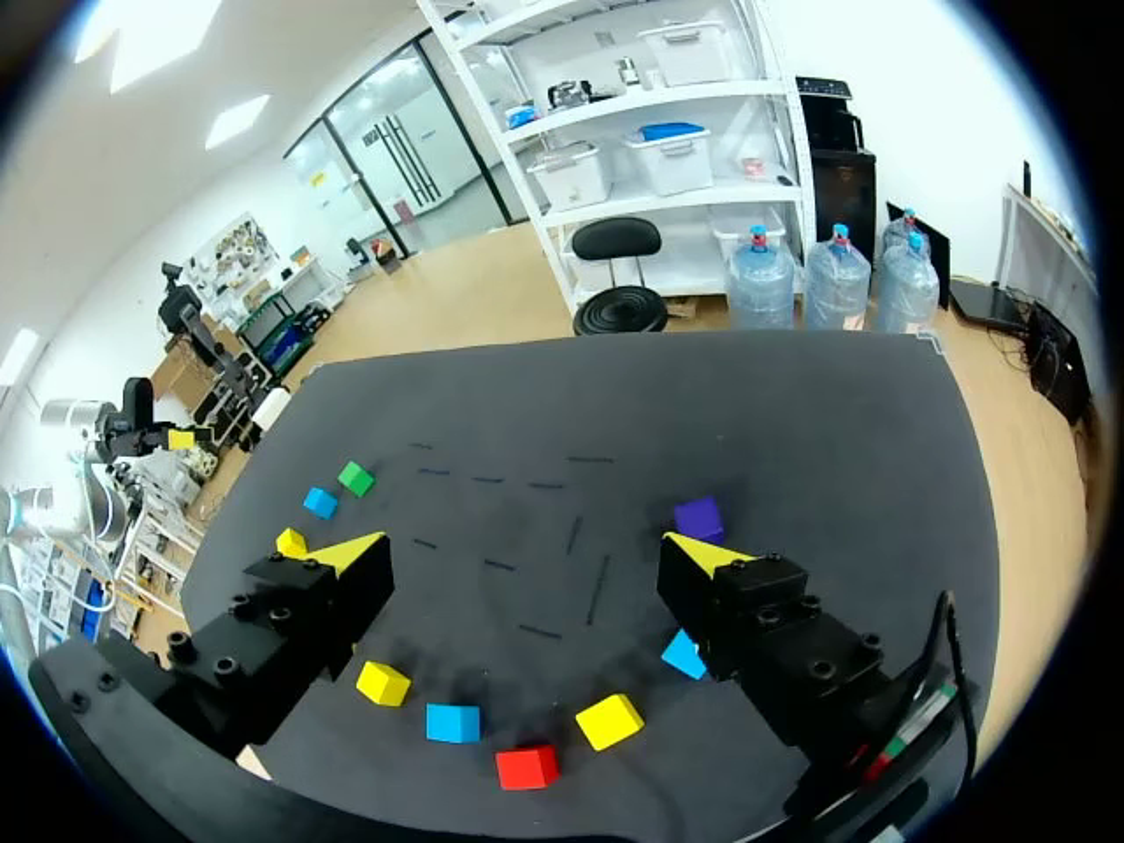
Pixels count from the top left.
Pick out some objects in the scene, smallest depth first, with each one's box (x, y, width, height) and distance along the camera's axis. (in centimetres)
- blue cube: [662, 630, 44, 50]; 17.7 cm
- yellow cube: [357, 662, 54, 46]; 22.0 cm
- purple cube: [674, 497, 50, 47]; 23.3 cm
- yellow cube: [276, 529, 31, 29]; 37.8 cm
- blue cube: [304, 486, 35, 34]; 41.3 cm
- green cube: [339, 462, 37, 35]; 41.9 cm
- large plastic water bottle: [804, 223, 67, 107]; 91.9 cm
- white plastic storage bin: [625, 130, 88, 67]; 102.0 cm
- large plastic water bottle: [727, 225, 67, 103]; 103.7 cm
- black stool: [571, 218, 96, 117]; 121.5 cm
- white plastic storage bin: [527, 142, 82, 69]; 121.9 cm
- white metal shelf: [543, 163, 260, 64]; 124.4 cm

